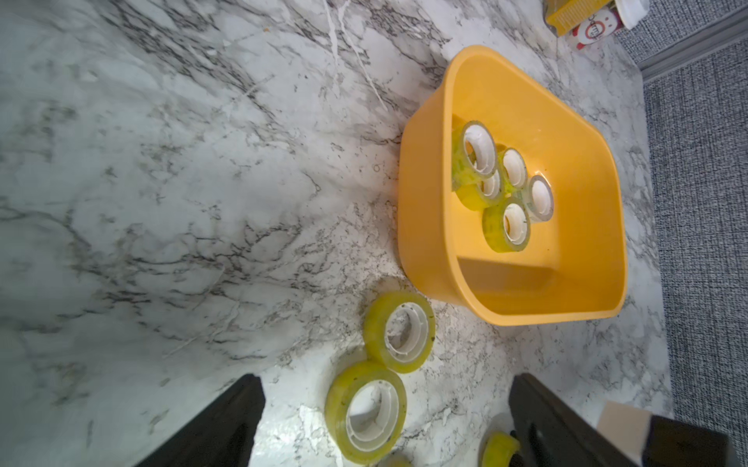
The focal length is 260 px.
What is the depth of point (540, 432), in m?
0.076
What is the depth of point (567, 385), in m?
0.288
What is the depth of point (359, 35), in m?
0.188
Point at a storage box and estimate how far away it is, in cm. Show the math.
Pixel: (425, 193)
Edge pixels: (499, 54), (517, 325)
Size in the image = sqrt((517 - 499)^2 + (325 - 54)^2) = 272 px
Actual size: about 15.7 cm
Distance from the camera = focal length * actual size / size in the image = 260 * 15.7 / 272 = 15.0 cm
